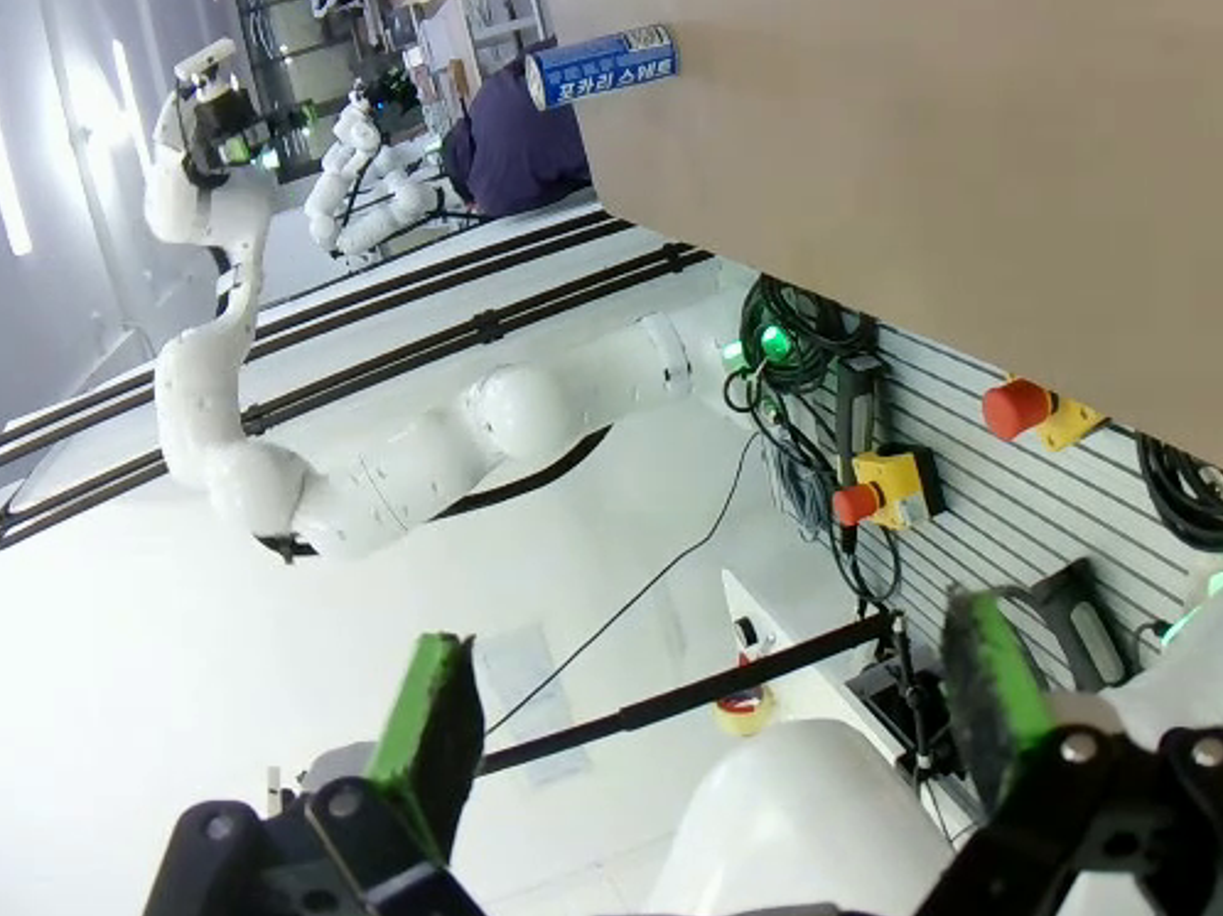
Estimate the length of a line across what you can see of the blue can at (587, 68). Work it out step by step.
Physical size ≈ 13.8 cm
Edges: (530, 83), (675, 46)
Size in the image = √((675 - 530)² + (83 - 46)²) = 150 px
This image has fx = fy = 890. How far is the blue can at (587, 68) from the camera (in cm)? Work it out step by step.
Depth = focal length · physical size / size in the image = 890 · 13.8 / 150 = 81.9 cm
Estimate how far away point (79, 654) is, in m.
1.46
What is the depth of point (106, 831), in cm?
142.1
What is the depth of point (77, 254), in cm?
316.7
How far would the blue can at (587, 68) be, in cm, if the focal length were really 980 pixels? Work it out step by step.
Depth = focal length · physical size / size in the image = 980 · 13.8 / 150 = 90.2 cm
